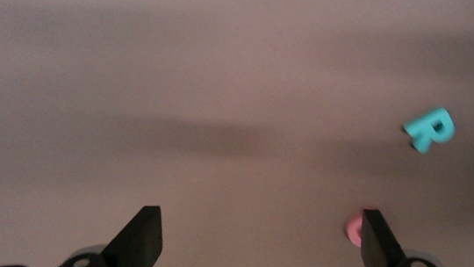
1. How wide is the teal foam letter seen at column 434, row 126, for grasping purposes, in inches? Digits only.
1.3
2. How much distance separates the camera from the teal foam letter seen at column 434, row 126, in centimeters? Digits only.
27.7
